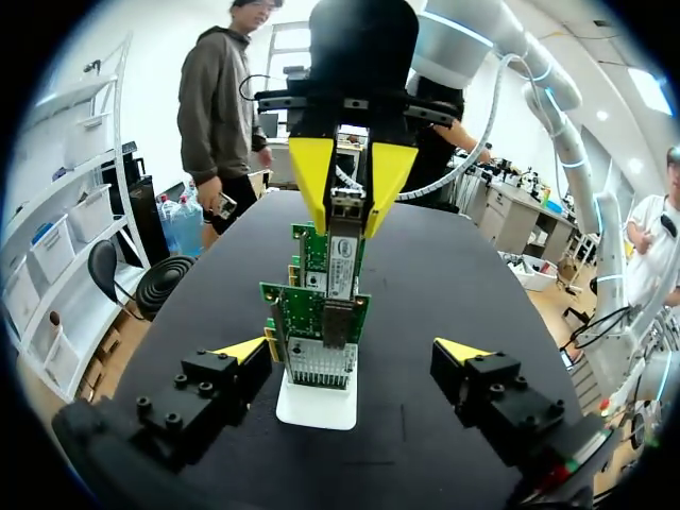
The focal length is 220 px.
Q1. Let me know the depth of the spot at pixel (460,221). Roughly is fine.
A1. 67 cm.

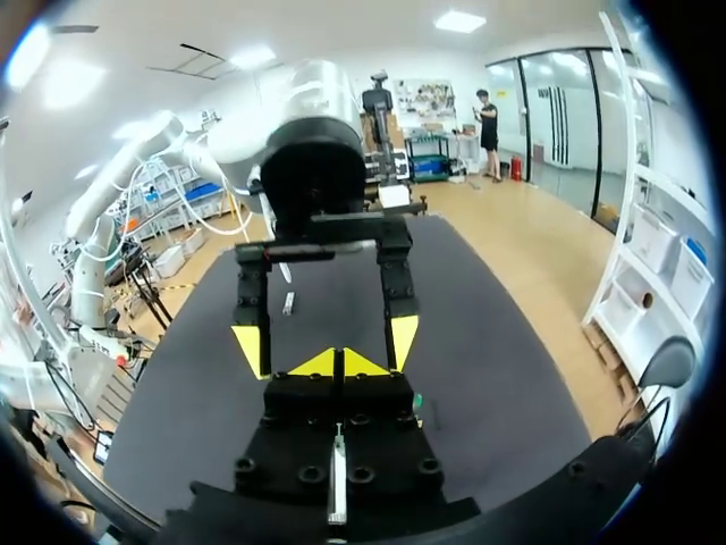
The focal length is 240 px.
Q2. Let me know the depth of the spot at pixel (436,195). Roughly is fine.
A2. 290 cm.

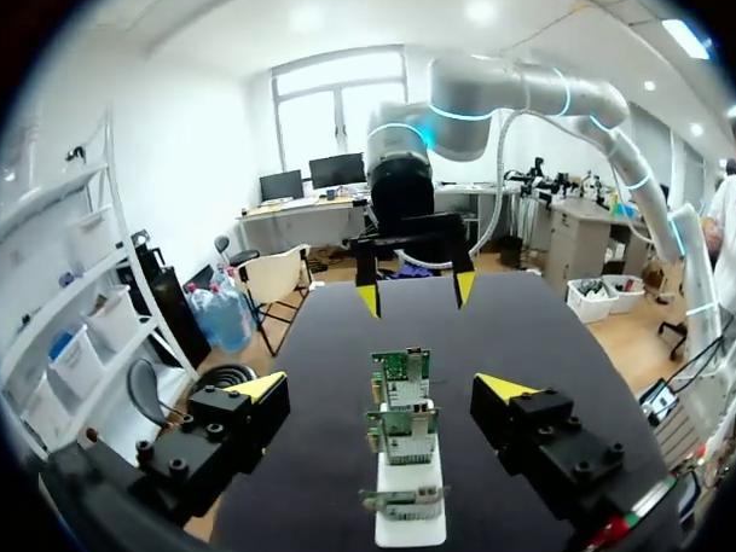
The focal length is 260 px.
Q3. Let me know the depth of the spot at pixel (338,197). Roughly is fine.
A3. 251 cm.

